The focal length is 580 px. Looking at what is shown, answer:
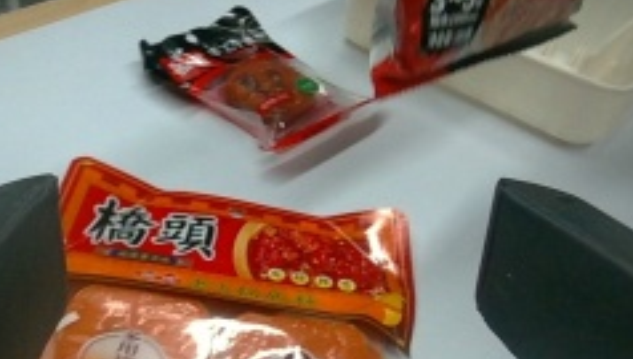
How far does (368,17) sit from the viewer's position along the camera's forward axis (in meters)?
0.472

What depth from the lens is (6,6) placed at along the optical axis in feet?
5.592

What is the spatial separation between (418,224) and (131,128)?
187mm

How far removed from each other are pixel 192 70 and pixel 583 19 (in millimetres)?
319

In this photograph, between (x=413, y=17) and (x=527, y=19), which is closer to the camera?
(x=413, y=17)

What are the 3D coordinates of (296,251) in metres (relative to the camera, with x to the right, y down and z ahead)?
(-0.011, 0.037, 0.298)

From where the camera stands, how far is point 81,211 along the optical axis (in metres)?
0.281

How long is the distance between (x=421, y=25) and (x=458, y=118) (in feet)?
0.697

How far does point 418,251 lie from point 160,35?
277 mm

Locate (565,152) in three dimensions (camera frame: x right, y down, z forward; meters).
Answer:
(0.169, -0.017, 0.426)

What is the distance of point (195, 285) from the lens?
0.843ft

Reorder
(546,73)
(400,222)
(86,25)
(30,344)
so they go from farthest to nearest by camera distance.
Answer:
1. (86,25)
2. (546,73)
3. (400,222)
4. (30,344)

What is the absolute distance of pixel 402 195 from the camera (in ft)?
1.175

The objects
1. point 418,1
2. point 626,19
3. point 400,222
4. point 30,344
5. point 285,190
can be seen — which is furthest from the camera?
point 626,19

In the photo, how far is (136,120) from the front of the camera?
370 mm

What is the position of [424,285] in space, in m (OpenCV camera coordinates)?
(0.054, 0.055, 0.302)

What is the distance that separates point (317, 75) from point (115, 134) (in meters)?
0.146

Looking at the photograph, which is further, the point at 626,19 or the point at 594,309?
the point at 626,19

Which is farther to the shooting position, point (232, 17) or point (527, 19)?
point (232, 17)

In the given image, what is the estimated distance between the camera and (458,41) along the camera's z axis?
0.829 feet

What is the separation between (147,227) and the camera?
289 millimetres

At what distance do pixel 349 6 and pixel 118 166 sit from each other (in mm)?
241

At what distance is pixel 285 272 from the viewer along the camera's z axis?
0.926 ft
